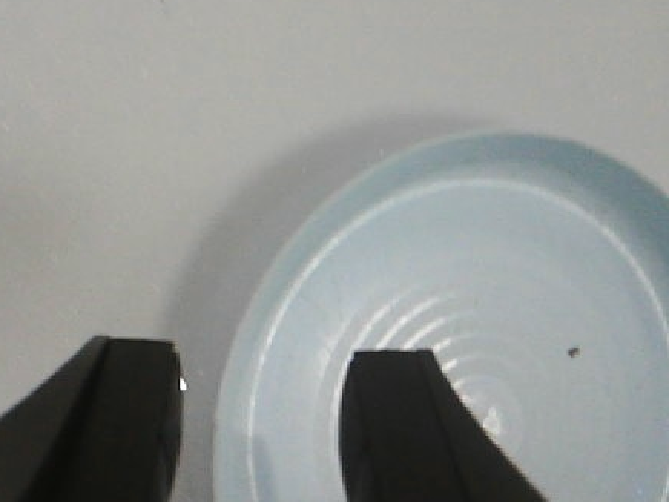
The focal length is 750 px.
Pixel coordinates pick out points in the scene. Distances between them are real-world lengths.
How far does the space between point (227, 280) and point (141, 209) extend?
1.26 inches

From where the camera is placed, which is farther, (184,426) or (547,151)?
(547,151)

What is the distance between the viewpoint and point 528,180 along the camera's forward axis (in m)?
0.248

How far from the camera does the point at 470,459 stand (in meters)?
0.090

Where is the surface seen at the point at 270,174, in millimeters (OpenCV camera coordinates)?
(-19, -23, 220)

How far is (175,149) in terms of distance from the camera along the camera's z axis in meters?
0.211

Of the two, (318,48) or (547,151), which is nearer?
(318,48)

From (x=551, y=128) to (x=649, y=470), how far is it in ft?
0.398

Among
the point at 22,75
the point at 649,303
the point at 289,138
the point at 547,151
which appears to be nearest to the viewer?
the point at 22,75

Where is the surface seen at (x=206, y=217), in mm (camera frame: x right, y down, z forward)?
(-37, -10, 215)

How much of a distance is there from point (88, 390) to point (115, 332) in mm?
116

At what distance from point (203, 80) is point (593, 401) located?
0.165 m

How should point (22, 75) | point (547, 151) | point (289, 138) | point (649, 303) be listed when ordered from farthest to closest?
point (649, 303)
point (547, 151)
point (289, 138)
point (22, 75)

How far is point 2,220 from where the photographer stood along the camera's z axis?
0.647 feet

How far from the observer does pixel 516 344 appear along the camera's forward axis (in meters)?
0.250

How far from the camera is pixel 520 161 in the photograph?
246 mm

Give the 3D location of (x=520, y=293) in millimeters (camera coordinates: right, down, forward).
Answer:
(60, 14, 249)

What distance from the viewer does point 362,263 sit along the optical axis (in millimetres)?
231

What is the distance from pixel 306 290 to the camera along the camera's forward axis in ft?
0.741

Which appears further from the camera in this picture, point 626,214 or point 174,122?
point 626,214

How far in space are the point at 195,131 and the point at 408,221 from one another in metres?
0.071

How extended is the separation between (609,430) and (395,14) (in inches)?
6.08

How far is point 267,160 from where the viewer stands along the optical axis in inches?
8.64
